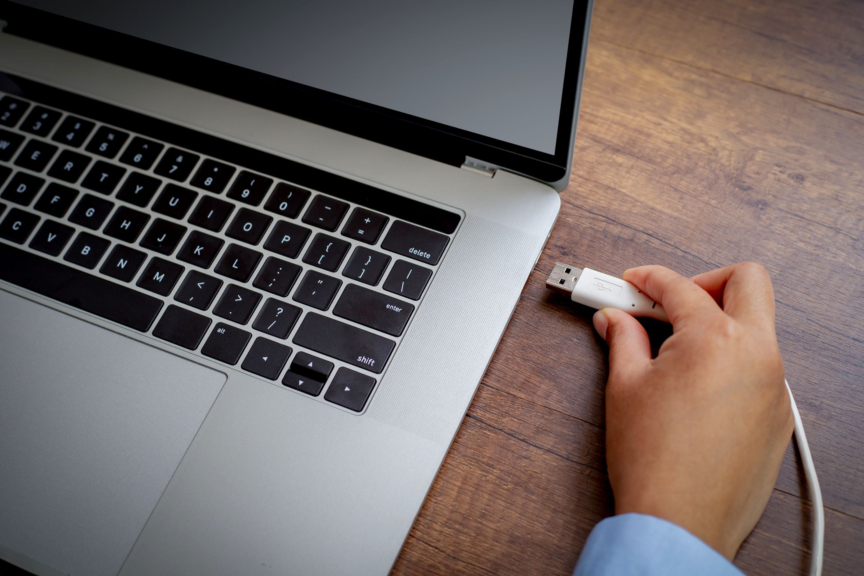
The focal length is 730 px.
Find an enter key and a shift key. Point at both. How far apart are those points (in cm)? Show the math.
Enter key: pixel (373, 309), depth ≈ 31.6 cm
Shift key: pixel (344, 342), depth ≈ 31.1 cm
Offset in the image plane ≈ 1.8 cm
Depth offset = 31.6 - 31.1 = 0.5 cm
Straight-line distance = √(offset in the image plane² + depth offset²) = √(1.8² + 0.5²) = 1.9 cm
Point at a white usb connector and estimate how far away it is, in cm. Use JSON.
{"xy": [602, 291], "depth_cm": 32.5}
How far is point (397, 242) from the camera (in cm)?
32.8
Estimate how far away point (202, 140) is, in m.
0.36
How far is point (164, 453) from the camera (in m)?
0.30
